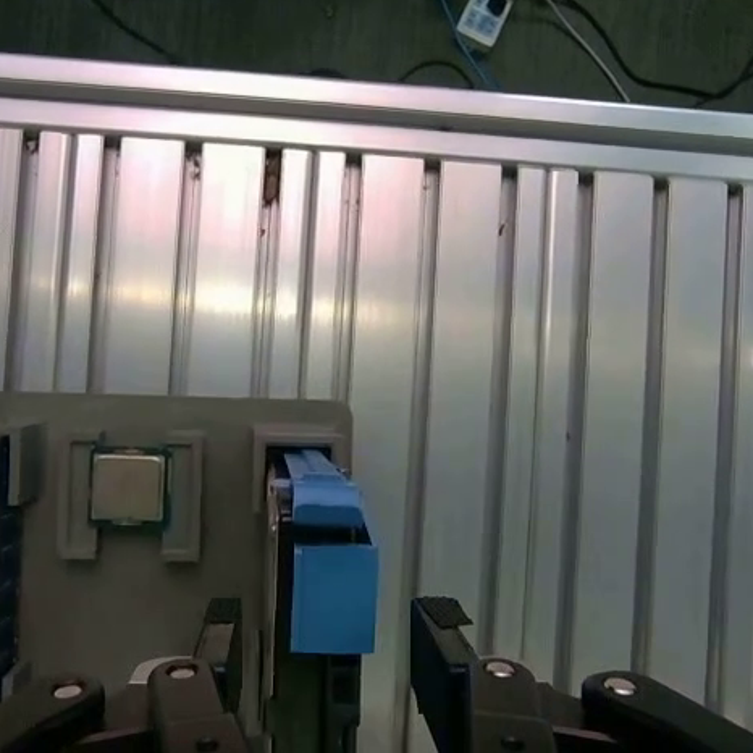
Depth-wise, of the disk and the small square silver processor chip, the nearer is the disk.
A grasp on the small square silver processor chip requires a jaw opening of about 3 cm.
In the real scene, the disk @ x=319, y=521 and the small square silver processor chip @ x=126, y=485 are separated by 16 cm, point to point.
